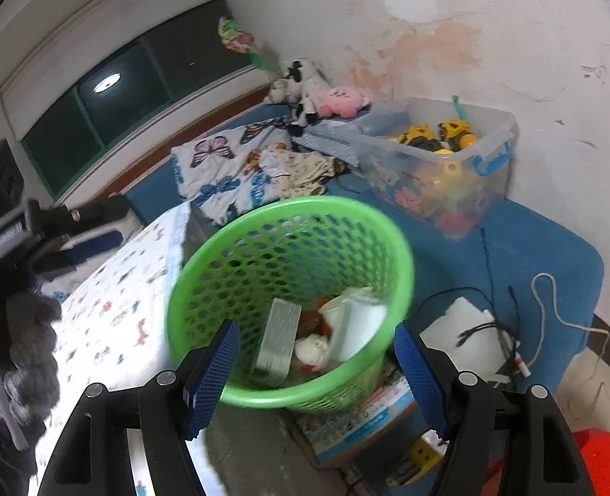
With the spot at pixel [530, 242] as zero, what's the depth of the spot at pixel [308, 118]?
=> 0.656 m.
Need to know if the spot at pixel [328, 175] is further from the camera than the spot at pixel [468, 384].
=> Yes.
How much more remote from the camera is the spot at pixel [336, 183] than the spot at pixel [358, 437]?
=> 0.710 m.
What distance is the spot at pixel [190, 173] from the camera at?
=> 1.161 m.
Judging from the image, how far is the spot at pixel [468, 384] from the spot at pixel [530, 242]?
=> 0.638 m.
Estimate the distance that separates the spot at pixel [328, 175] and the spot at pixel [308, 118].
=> 0.321 m.
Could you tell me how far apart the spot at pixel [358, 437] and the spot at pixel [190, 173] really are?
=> 1.221 m.
